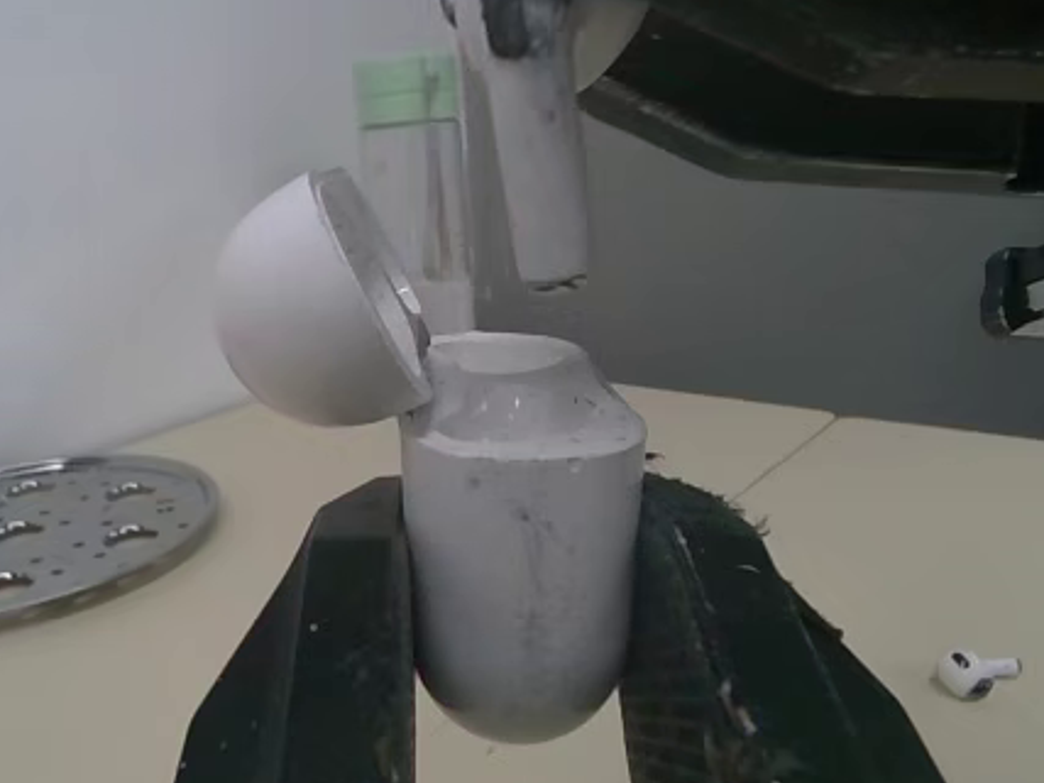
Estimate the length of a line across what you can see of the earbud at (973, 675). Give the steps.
Real size ~ 2.8 cm
Endpoints: (937, 675), (1020, 675)
Size in the image = 1020 - 937 = 83 px
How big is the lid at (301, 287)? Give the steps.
Real size ~ 2.0 cm
Endpoints: (260, 205), (368, 421)
Size in the image = sqrt((368 - 260)**2 + (421 - 205)**2) = 241 px
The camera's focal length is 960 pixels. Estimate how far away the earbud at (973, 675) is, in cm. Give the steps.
Depth = focal length * real size / size in the image = 960 * 2.8 / 83 = 32.4 cm
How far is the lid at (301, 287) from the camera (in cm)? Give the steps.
Depth = focal length * real size / size in the image = 960 * 2.0 / 241 = 8.0 cm
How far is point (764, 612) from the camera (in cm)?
6.9
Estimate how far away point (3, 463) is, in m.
0.621
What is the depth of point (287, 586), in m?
0.076
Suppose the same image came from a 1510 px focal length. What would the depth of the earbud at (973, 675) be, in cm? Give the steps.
Depth = focal length * real size / size in the image = 1510 * 2.8 / 83 = 50.9 cm
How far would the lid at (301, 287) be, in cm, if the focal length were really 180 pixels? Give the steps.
Depth = focal length * real size / size in the image = 180 * 2.0 / 241 = 1.5 cm
